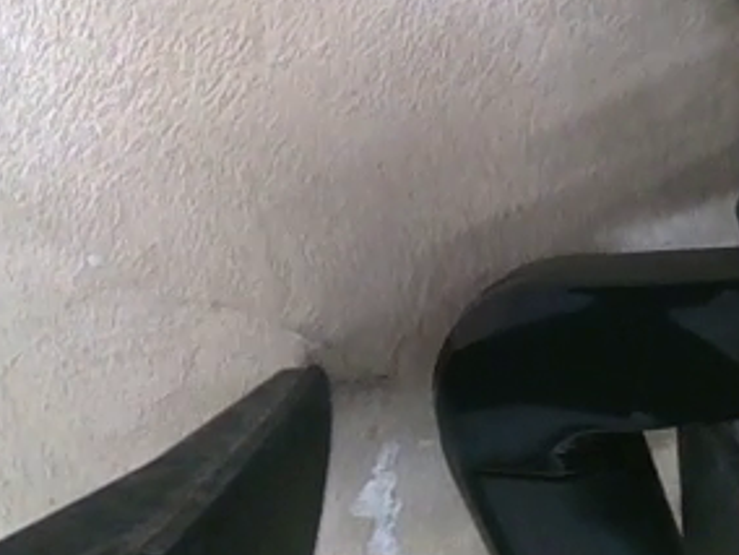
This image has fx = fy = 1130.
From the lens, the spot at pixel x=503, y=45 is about 5.5 in away.
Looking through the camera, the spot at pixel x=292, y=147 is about 5.6 in away.
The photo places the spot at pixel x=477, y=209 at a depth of 5.8 in.
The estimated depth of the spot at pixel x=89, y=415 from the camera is 6.1 in.
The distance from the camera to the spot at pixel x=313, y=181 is 5.7 in.
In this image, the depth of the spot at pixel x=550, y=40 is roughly 5.5 in.
